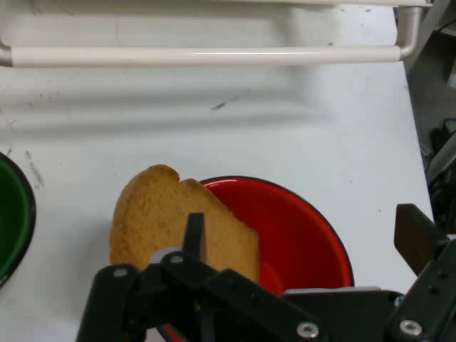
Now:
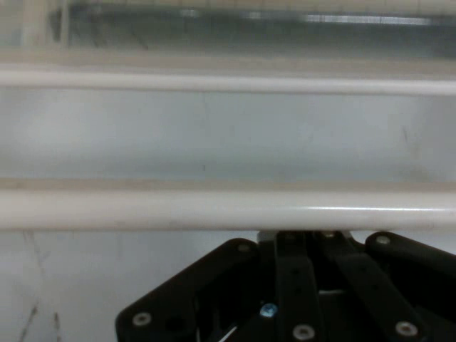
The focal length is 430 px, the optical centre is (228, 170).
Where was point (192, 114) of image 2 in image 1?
[107, 43]
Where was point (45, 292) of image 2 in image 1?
[15, 138]
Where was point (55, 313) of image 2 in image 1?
[25, 149]
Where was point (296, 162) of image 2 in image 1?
[183, 67]
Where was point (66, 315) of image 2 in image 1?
[34, 150]
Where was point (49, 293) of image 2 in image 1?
[18, 139]
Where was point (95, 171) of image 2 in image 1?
[41, 73]
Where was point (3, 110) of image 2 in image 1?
out of view
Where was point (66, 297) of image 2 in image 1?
[32, 140]
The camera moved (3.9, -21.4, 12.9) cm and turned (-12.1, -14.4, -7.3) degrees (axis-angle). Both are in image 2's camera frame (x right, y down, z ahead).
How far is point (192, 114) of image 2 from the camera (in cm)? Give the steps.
In image 1: (107, 43)
Lens distortion: small
Corrected for the turn = (107, 43) rotated by (12.1, 14.4, 7.3) degrees = (236, -66)
Parallax in y = -66 - 114 = -180 px
Pixels from centre = -66 - 170 = -236 px
Depth = (focal length * move down - pixels from centre * move ahead) / parallax = (430 * (-21.4) - (-236) * 12.9) / (-180) = (-9202 - (-3044.4)) / (-180) = -6157.6 / (-180) = 34.2 cm
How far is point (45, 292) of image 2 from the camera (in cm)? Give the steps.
In image 1: (15, 138)
Lens distortion: small
Corrected for the turn = (15, 138) rotated by (12.1, 14.4, 7.3) degrees = (142, 31)
Parallax in y = 31 - 292 = -261 px
Pixels from centre = 31 - 170 = -139 px
Depth = (focal length * move down - pixels from centre * move ahead) / parallax = (430 * (-21.4) - (-139) * 12.9) / (-261) = (-9202 - (-1793.1)) / (-261) = -7408.9 / (-261) = 28.4 cm
